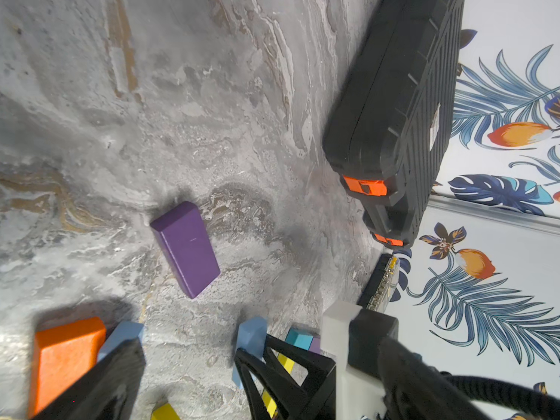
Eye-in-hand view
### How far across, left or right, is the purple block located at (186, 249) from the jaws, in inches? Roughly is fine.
2 inches to the left

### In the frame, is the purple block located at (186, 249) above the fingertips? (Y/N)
Y

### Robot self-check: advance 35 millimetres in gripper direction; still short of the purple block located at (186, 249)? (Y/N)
Y

